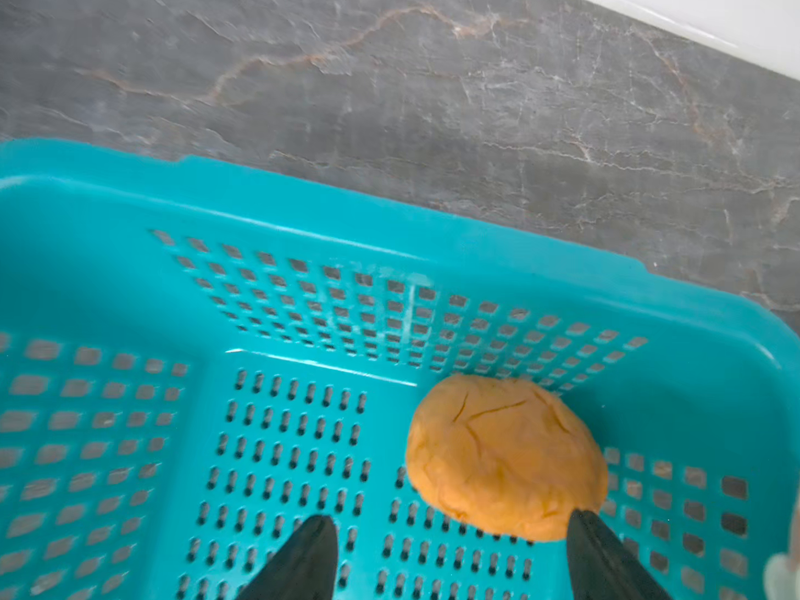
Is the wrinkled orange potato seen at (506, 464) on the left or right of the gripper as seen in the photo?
right
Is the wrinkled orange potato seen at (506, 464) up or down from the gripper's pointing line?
down
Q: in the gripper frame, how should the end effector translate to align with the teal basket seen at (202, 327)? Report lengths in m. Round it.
left by 0.12; up by 0.01
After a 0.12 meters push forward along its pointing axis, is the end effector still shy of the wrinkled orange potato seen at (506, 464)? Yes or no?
no
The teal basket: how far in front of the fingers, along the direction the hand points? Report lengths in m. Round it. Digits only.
0.09
